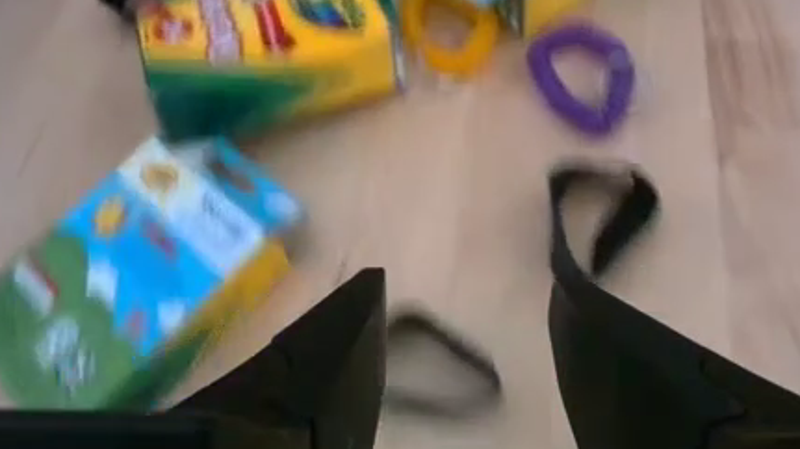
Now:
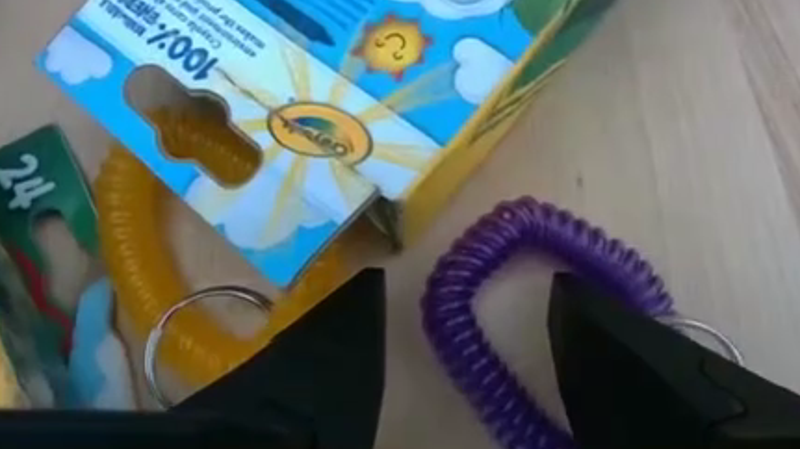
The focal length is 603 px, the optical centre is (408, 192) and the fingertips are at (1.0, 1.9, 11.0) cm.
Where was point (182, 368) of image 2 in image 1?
[431, 62]
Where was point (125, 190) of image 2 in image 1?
out of view
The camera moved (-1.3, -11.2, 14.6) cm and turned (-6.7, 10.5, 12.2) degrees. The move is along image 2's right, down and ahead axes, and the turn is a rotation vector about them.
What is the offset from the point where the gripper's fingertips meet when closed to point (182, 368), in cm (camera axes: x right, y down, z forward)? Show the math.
In image 1: (431, 62)
Lens distortion: small
With the camera's turn undone = (431, 62) rotated by (6.7, -10.5, -12.2) degrees = (282, -6)
Disparity in y = -6 - 368 = -374 px
Pixels from centre = -6 - 192 = -198 px
Depth = (focal length * move down - pixels from centre * move ahead) / disparity = (603 * (-11.2) - (-198) * 14.6) / (-374) = (-6753.6 - (-2890.8)) / (-374) = -3862.8 / (-374) = 10.3 cm
Right of the camera = (x - centre x) * depth / focal length = (182 - 408) * 10.3 / 603 = -3.9 cm
Down from the camera = (y - centre y) * depth / focal length = (368 - 192) * 10.3 / 603 = 3.0 cm
From the fingertips = (right, down, depth) - fingertips = (-3.9, 3.0, 10.3) - (1.0, 1.9, 11.0) = (-4.9, 1.1, -0.7) cm
Between the fingers? maybe
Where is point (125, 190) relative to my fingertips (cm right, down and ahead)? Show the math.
In image 1: out of view, so can't triangulate
Depth ≈ 11.5 cm
Right of the camera = (x - centre x) * depth / focal length = (125 - 408) * 11.5 / 603 = -5.4 cm
Down from the camera = (y - centre y) * depth / focal length = (190 - 192) * 11.5 / 603 = 0.0 cm
From the fingertips = (right, down, depth) - fingertips = (-5.4, 0.0, 11.5) - (1.0, 1.9, 11.0) = (-6.4, -1.9, 0.5) cm
Between the fingers? no
